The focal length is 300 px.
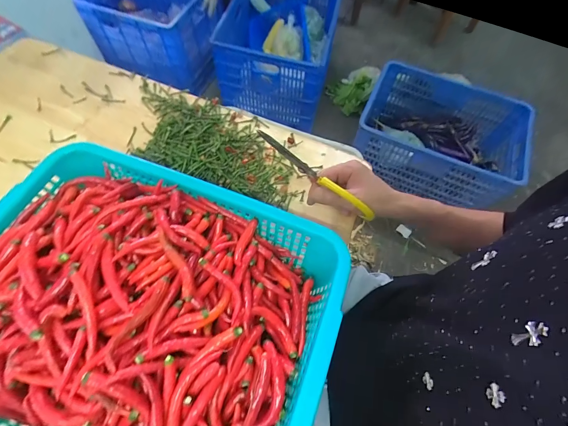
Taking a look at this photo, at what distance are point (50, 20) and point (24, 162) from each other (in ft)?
3.730

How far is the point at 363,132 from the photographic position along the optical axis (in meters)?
1.100

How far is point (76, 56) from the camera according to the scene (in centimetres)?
61.5

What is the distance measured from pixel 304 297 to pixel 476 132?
1304 mm

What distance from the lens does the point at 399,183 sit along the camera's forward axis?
1.245m

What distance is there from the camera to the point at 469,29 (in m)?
1.681

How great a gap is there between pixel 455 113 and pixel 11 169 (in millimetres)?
1453

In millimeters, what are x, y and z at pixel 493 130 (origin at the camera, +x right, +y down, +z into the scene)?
(854, -337, 1228)

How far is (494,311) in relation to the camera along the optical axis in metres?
0.251

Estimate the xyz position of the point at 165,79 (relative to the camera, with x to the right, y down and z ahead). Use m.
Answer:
(-0.587, -0.659, 1.487)

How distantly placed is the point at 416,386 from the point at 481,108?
4.217 feet

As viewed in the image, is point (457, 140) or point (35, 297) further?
point (457, 140)

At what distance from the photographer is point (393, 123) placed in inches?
54.65

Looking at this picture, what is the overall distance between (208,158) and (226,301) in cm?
27.1

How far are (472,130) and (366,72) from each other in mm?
723

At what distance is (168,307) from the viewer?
285 millimetres

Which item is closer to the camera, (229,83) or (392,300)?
(392,300)

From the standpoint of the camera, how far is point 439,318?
310 mm

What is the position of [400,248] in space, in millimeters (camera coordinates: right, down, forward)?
(476, 145, 1227)

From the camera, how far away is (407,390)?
0.342 metres

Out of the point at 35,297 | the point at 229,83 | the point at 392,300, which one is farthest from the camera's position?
the point at 229,83

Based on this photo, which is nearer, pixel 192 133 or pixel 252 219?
pixel 252 219

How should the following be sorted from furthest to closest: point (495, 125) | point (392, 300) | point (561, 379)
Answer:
point (495, 125), point (392, 300), point (561, 379)
